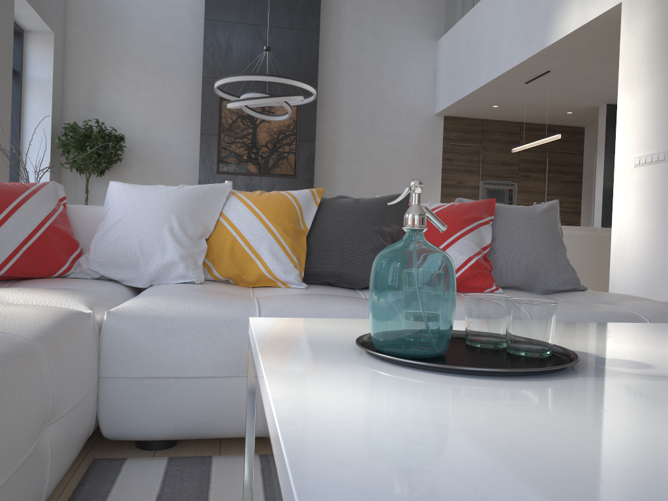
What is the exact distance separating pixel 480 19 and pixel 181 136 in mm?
4056

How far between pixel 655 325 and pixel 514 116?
292 inches

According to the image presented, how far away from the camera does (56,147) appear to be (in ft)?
23.7

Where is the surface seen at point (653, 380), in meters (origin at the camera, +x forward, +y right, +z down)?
(0.75, 0.42, 0.17)

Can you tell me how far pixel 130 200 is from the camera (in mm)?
2237

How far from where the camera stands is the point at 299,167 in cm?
767

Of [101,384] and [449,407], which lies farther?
[101,384]

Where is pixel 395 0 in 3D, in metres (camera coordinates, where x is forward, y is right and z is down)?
(8.19, 0.87, -3.54)

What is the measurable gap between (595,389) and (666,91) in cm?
390

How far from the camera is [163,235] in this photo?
2132 millimetres

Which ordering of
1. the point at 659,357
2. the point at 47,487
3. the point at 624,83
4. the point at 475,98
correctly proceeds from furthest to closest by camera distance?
1. the point at 475,98
2. the point at 624,83
3. the point at 47,487
4. the point at 659,357

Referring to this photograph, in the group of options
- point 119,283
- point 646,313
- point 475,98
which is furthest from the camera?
point 475,98

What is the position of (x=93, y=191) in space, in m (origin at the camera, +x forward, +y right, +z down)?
(7.53, -3.13, -0.77)

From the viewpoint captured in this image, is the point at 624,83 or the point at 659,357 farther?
the point at 624,83

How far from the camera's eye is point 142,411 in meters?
1.54

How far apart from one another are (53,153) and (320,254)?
6.04 m

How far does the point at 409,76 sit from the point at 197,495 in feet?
25.2

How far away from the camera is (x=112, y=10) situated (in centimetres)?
752

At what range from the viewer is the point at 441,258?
2.72 ft

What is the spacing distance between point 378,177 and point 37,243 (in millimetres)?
6442

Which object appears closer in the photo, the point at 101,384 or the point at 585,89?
the point at 101,384

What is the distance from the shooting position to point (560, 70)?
19.9ft

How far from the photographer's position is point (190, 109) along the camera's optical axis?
7.72 meters
